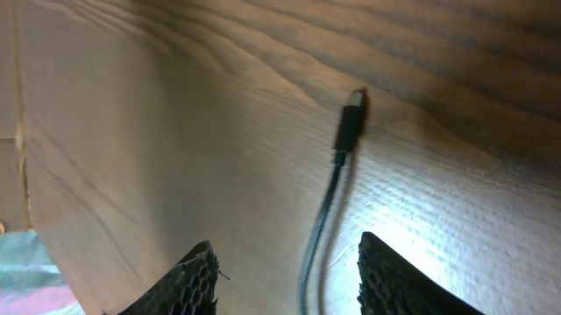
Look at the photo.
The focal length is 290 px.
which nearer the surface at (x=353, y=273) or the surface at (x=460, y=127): The surface at (x=460, y=127)
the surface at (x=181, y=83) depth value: 223 mm
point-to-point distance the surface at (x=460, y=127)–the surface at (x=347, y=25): 70 mm
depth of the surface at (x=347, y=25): 138 mm
